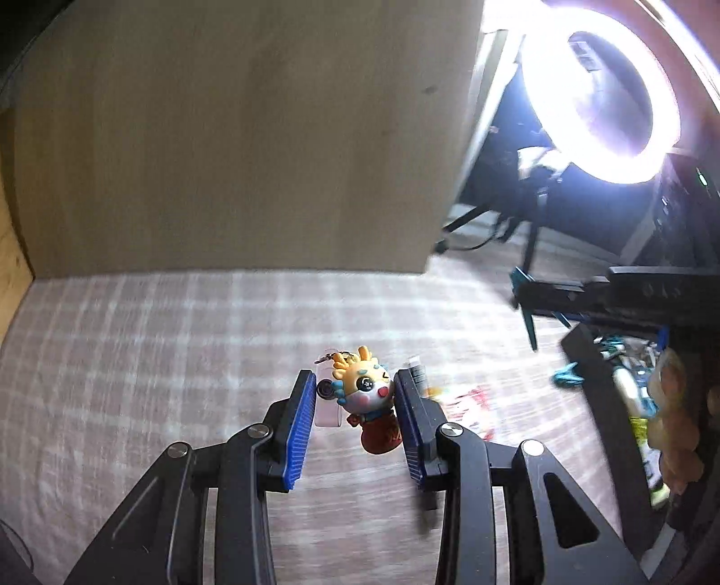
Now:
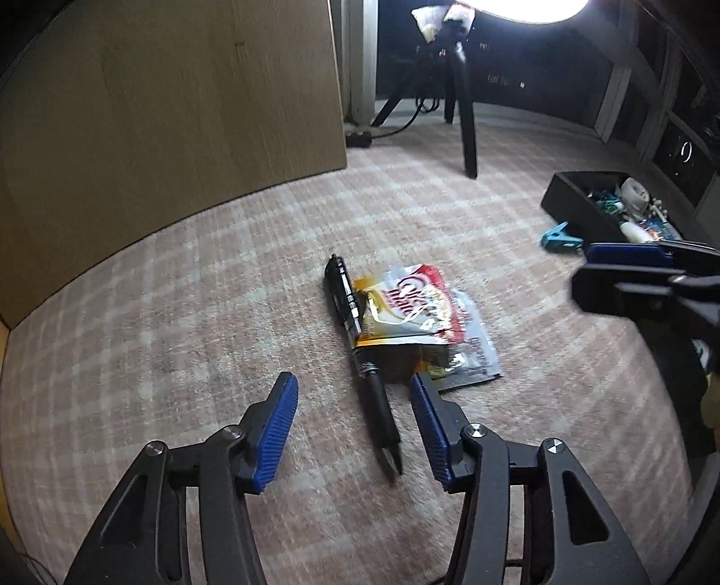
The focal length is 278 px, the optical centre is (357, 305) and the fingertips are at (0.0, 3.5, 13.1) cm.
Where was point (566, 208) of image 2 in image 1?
[579, 352]
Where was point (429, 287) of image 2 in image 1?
[471, 405]
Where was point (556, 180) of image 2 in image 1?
[576, 328]
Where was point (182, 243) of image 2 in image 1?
[269, 297]
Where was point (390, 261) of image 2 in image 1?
[449, 377]
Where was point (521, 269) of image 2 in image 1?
[534, 398]
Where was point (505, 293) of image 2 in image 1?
[519, 415]
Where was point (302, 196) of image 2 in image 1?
[386, 291]
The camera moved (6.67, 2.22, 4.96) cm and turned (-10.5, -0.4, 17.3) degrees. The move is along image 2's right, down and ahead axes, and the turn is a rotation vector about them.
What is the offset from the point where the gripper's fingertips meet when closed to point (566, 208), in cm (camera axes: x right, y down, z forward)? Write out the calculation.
Match in image 1: (579, 352)
Lens distortion: too large to triangulate
Estimated depth ~ 20.4 cm
Right of the camera ~ 20.6 cm
Down from the camera ~ -9.7 cm
Offset = (right, down, depth) - fingertips = (20.6, -9.7, 20.4) - (0.0, 3.5, 13.1) = (20.6, -13.2, 7.3) cm
Between the fingers? no
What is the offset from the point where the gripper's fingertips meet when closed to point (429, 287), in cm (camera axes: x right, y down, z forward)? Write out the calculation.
Match in image 1: (471, 405)
Lens distortion: too large to triangulate
Estimated depth ~ 14.7 cm
Right of the camera = (x - centre x) * depth / focal length = (429 - 357) * 14.7 / 278 = 3.8 cm
Down from the camera = (y - centre y) * depth / focal length = (287 - 305) * 14.7 / 278 = -1.0 cm
Offset = (right, down, depth) - fingertips = (3.8, -1.0, 14.7) - (0.0, 3.5, 13.1) = (3.8, -4.5, 1.6) cm
Between the fingers? no
